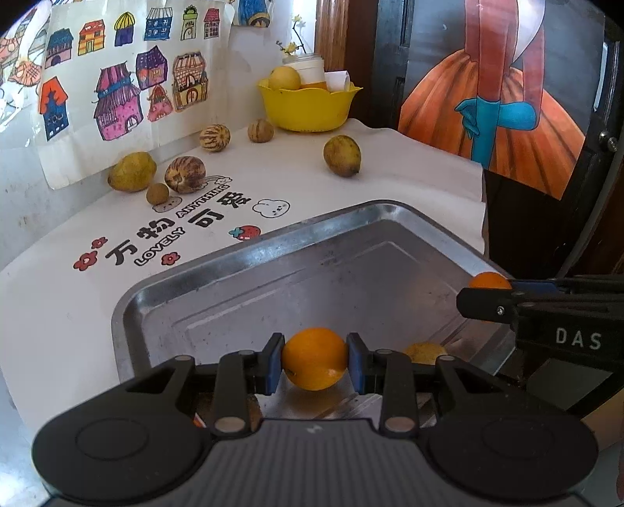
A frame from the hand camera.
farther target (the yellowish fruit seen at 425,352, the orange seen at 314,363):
The yellowish fruit.
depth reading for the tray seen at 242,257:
24 centimeters.
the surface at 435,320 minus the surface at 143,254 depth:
-4 centimeters.
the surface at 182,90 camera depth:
37 centimeters.
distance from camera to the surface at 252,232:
28 centimeters.
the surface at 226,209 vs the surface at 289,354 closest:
The surface at 289,354.
